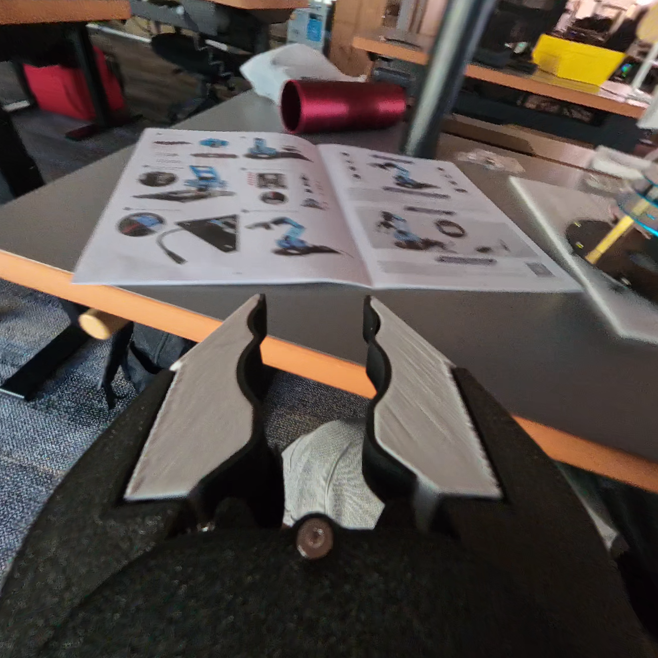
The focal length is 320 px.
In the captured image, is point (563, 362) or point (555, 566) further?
point (563, 362)

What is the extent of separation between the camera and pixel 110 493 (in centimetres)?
6.0

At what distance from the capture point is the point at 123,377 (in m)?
0.886

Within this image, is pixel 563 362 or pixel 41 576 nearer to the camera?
pixel 41 576

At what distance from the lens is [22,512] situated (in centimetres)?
66.9

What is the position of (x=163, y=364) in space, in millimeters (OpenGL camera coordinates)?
(-360, -75, -689)

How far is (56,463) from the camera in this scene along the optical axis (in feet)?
2.428

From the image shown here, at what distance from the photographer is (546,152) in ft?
2.049

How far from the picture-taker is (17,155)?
637 millimetres

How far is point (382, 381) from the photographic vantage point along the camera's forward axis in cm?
10.0

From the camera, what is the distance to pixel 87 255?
0.222 m

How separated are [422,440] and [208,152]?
395mm

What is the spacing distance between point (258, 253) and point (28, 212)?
179 millimetres

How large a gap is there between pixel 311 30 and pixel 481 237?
14.101ft

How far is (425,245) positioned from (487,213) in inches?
5.33

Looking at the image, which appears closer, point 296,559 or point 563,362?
point 296,559

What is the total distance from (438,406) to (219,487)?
0.175 feet

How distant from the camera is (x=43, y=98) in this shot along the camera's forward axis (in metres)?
1.907

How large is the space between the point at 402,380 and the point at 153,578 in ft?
0.219

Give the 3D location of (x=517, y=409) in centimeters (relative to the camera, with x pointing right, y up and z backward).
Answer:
(11.6, -5.0, -20.3)

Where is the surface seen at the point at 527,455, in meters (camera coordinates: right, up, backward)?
(0.042, -0.027, -0.070)
